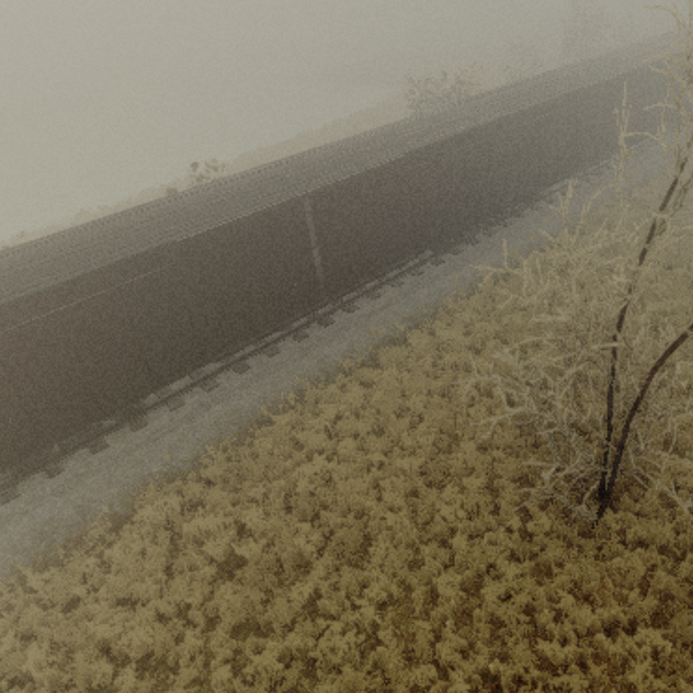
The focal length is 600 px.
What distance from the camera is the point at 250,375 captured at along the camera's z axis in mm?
17896

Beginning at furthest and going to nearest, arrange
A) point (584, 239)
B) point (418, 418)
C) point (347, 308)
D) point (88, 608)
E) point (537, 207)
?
point (537, 207)
point (584, 239)
point (347, 308)
point (418, 418)
point (88, 608)

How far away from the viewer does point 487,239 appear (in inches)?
901

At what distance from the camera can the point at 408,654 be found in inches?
447

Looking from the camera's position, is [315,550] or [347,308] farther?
[347,308]

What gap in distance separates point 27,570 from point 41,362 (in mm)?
4290

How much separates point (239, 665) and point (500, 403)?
27.1 feet

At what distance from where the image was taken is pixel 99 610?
12.9m

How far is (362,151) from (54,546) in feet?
42.5

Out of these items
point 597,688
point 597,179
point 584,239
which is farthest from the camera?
point 597,179

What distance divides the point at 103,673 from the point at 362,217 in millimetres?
12270

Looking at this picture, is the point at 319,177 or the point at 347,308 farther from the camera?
the point at 347,308

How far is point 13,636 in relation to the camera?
13132 millimetres

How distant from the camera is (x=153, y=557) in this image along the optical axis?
539 inches

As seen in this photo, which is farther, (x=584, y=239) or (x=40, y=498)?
(x=584, y=239)

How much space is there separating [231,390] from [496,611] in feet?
30.4

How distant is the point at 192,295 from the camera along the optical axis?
15498 millimetres

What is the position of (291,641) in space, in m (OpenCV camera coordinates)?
(-0.90, 5.09, 11.63)

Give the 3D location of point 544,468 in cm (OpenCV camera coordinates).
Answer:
(456, 269, 1385)

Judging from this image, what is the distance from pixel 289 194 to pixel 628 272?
12.0 metres
